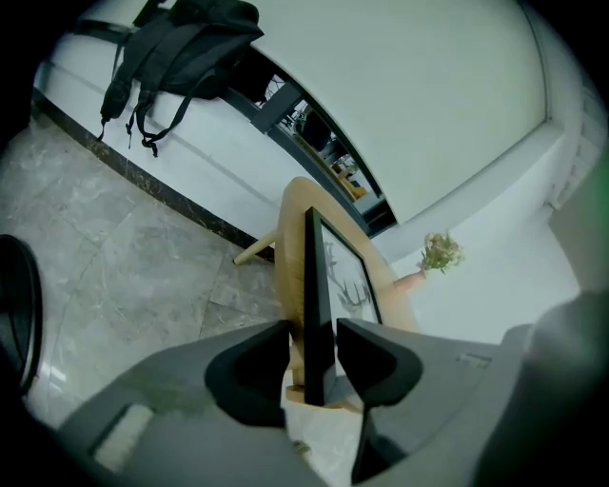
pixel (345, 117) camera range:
17 in
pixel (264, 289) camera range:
24 in
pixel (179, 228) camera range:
17 in
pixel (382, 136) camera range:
18 in
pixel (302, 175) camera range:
24 in
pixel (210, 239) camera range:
20 in
